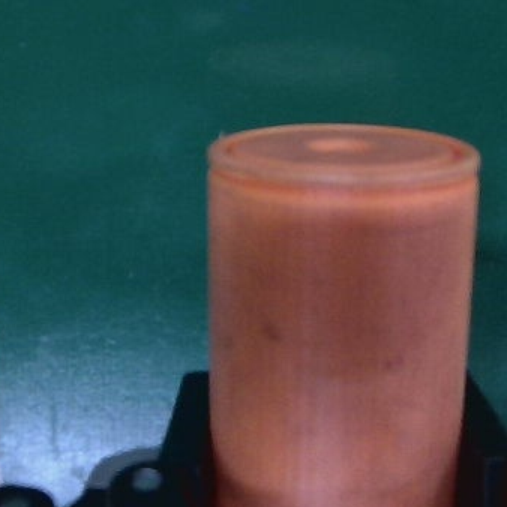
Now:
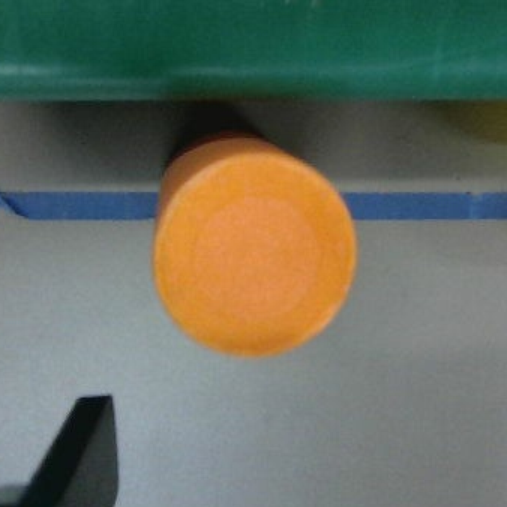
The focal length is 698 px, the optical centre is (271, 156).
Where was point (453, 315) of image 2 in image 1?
out of view
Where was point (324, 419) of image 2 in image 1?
out of view
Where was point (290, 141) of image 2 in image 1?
out of view
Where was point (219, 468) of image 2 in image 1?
out of view
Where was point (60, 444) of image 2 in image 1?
on the gripper
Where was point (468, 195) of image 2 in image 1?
out of view
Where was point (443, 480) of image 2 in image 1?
out of view
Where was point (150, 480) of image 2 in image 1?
out of view
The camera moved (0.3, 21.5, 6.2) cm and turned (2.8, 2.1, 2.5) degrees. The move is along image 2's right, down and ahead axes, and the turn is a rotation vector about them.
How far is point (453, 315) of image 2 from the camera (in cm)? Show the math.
Same point in image 1: out of view, so can't triangulate
Estimated depth ≈ 25.1 cm
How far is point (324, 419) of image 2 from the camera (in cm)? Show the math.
Same point in image 1: out of view, so can't triangulate
Estimated depth ≈ 26.0 cm
